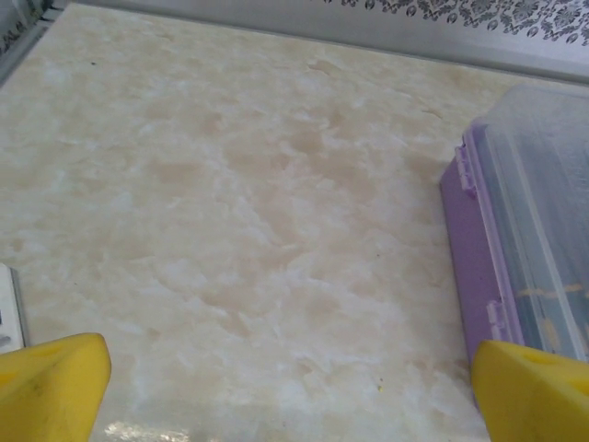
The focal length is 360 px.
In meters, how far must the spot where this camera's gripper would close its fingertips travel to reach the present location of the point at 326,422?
0.205

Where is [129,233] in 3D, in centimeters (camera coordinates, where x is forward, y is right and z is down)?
(32.7, -14.4, 0.8)

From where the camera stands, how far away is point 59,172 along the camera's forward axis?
0.352 meters

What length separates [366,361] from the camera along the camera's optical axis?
29.0cm

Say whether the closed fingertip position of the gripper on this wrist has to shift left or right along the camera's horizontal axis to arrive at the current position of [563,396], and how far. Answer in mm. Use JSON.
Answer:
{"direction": "right", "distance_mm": 49}

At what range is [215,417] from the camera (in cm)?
25.8

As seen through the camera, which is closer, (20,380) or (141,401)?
(20,380)

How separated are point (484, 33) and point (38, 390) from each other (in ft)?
2.097

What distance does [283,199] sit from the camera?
364 millimetres

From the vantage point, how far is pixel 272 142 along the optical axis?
0.404 metres

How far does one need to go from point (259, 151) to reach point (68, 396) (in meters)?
0.337

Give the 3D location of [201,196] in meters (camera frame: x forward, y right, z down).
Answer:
(0.356, -0.086, -0.027)

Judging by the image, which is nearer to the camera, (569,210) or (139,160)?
(569,210)

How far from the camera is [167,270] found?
0.312 metres

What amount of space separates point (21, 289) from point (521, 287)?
38.1 centimetres

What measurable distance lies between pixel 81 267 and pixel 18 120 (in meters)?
0.200

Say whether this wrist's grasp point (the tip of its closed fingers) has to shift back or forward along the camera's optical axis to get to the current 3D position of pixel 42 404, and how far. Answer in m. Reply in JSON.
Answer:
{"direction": "back", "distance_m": 0.023}

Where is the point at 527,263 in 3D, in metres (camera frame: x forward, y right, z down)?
(0.254, 0.170, 0.028)

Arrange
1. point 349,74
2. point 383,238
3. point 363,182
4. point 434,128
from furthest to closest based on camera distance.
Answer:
point 349,74
point 434,128
point 363,182
point 383,238

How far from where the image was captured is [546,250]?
0.817 feet

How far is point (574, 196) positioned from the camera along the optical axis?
0.299 metres

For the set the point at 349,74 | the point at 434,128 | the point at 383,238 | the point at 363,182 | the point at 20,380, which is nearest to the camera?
the point at 20,380

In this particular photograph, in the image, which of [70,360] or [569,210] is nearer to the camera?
[70,360]

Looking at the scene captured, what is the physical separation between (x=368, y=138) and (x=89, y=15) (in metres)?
0.417

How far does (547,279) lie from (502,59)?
44.5cm

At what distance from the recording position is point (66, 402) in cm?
7.8

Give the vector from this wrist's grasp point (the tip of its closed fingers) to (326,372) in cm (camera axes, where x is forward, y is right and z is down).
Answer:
(18.9, 2.9, 8.2)
